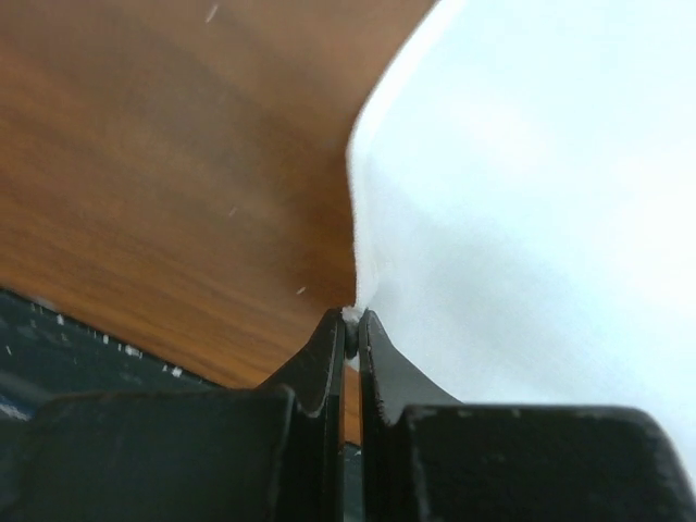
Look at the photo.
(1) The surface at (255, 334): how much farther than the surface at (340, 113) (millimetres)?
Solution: 38 millimeters.
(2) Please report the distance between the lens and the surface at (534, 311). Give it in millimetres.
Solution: 215 millimeters.
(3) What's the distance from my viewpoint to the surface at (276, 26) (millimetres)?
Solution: 166 millimeters.
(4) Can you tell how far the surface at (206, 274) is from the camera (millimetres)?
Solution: 204 millimeters.
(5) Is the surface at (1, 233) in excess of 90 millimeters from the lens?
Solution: Yes.
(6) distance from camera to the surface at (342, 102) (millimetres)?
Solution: 178 millimeters.
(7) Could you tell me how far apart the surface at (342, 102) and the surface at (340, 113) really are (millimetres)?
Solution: 4 millimeters.
